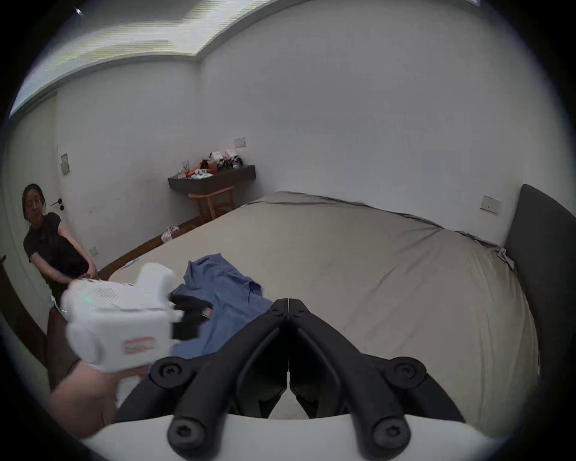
Input: If you stretched a string from pixel (379,315) straight to pixel (358,193), how long would it be, in inches? Reply in plain English.
Output: roughly 39.3 inches
Input: What is the direct line distance between pixel (207,128) and pixel (369,259), in inches? Reply in plain English.
Output: The distance is about 87.9 inches.
Input: Is pixel (397,208) located more distant from the camera compared to pixel (379,315)? Answer yes or no.
Output: Yes
Input: Out of pixel (256,268) and pixel (358,193), which one is the farther away? Reply in plain English.
Output: Pixel (358,193) is farther.
Input: Which is farther out, pixel (369,259) or pixel (414,237)? Reply in plain English.
Output: My answer is pixel (414,237).
Input: How much is the distance from pixel (256,268) to pixel (414,237), in inches? Reply in plain English.
Output: Around 30.7 inches, point to point.
Input: From this vantage point, how far off is pixel (207,128), in inches? Reply in plain English.
Output: Maybe 68.6 inches.
